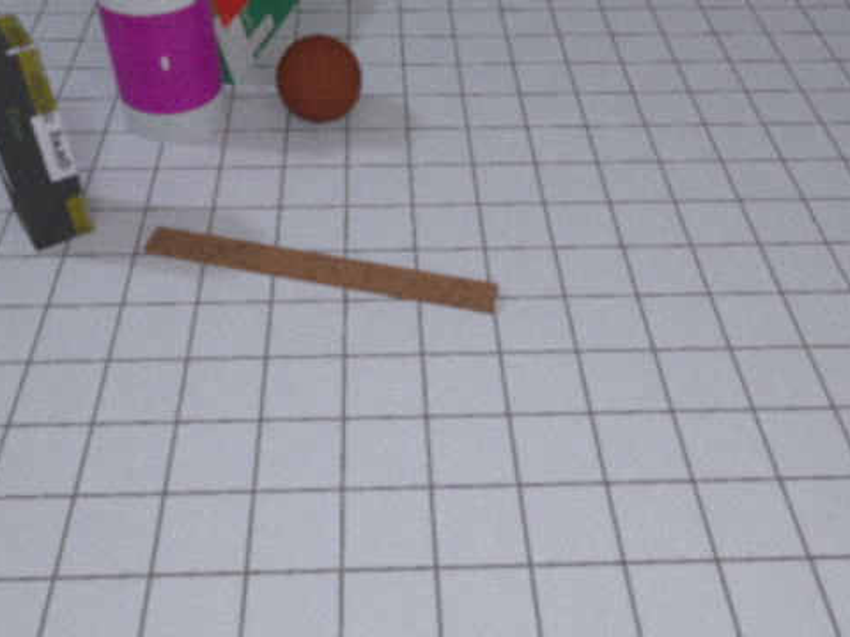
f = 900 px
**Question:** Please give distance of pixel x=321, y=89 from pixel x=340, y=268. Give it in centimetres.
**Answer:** 9 cm

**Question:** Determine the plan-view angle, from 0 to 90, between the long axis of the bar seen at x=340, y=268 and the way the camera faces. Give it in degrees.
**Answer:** 79 degrees

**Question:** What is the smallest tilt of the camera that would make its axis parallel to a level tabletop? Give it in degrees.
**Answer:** 46 degrees

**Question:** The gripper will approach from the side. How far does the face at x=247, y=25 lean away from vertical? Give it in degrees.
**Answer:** 14 degrees

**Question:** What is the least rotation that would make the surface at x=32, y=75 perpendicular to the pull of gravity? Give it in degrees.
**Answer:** 90 degrees

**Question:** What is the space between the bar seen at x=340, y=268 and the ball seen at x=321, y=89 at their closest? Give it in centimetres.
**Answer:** 8 cm

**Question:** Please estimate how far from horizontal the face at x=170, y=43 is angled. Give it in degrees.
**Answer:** 90 degrees

